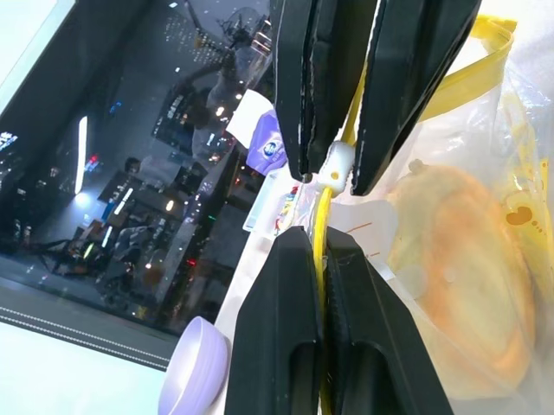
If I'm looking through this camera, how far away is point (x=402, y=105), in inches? About 2.7 in from the camera.
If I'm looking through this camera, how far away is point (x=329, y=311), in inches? About 2.7 in from the camera.
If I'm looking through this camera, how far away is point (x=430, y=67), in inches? About 2.6 in from the camera.
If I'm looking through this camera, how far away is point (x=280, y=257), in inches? About 2.9 in from the camera.
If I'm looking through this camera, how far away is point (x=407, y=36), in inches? About 2.6 in from the camera.
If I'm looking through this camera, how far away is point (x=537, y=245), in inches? About 5.6 in from the camera.
